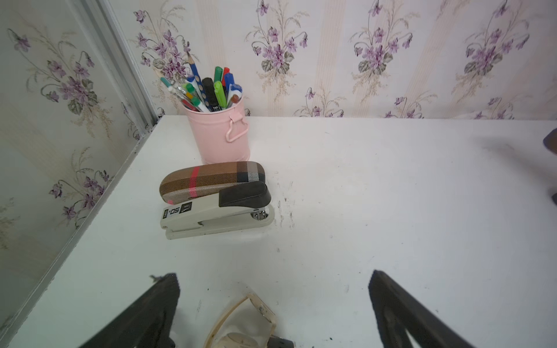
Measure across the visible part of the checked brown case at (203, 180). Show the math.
Actual size ~ 15.4 cm
Edge pixels: (159, 191), (262, 166)
Size in the image = sqrt((262 - 159)**2 + (191 - 166)**2) = 106 px
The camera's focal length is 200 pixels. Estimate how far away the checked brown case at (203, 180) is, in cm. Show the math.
Distance = focal length * actual size / size in the image = 200 * 15.4 / 106 = 29.1 cm
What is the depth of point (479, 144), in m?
0.40
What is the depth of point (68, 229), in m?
0.32
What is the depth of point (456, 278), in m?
0.24
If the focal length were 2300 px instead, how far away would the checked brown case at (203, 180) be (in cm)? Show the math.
Distance = focal length * actual size / size in the image = 2300 * 15.4 / 106 = 334.2 cm
